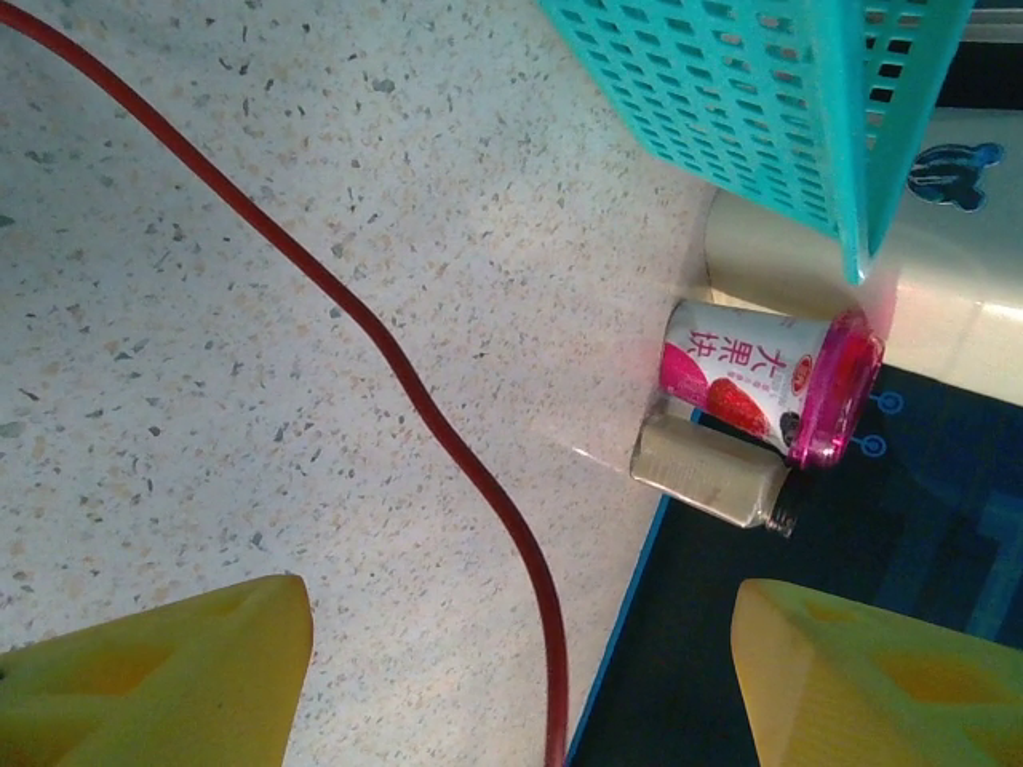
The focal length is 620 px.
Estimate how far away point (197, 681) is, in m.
0.06
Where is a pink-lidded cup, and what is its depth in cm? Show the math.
Pixel: (787, 379)
Endpoints: (767, 441), (774, 315)
Size in pixels = sqrt((774 - 767)^2 + (441 - 315)^2) = 126 px
Real size ≈ 7.4 cm
Distance from the camera = focal length * real size / size in pixels = 620 * 7.4 / 126 = 36.4 cm
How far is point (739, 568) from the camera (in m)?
0.53
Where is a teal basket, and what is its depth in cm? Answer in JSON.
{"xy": [726, 104], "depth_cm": 18.0}
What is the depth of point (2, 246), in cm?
10.7
